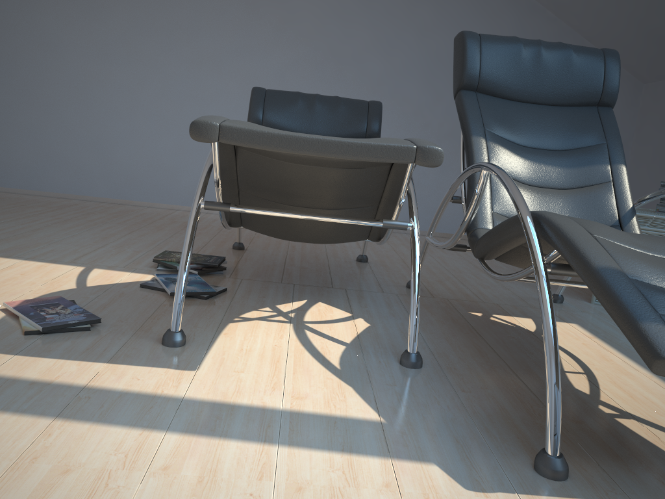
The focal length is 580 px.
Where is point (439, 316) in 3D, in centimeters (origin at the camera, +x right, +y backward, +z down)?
(46, -249, 29)

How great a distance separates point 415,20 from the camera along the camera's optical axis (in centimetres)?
480

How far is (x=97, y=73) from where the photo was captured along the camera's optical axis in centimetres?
476

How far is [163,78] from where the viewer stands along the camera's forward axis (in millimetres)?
4795

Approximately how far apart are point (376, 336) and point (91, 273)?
1324 millimetres

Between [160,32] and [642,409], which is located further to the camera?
[160,32]

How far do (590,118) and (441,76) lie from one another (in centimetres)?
251

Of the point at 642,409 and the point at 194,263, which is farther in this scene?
the point at 194,263

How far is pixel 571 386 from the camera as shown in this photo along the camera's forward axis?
1.83 metres

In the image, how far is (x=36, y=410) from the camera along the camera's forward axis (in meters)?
1.31

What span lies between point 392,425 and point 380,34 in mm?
4055

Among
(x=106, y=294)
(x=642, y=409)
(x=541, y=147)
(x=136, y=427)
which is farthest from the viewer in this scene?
(x=541, y=147)

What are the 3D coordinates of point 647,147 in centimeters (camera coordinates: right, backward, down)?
(263, -482, -86)

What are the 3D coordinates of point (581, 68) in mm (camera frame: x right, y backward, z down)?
(1112, -2572, -808)

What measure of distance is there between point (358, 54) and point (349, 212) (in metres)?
2.96

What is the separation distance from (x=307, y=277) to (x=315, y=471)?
179 cm

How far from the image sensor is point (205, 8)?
186 inches

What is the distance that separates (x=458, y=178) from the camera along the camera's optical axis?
2.26m

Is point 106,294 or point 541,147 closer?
point 106,294

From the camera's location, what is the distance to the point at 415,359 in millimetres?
1839

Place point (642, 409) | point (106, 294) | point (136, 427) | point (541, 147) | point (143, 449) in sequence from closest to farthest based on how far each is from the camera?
point (143, 449), point (136, 427), point (642, 409), point (106, 294), point (541, 147)

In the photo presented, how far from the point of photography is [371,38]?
4805 millimetres

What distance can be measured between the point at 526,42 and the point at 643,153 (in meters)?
2.89
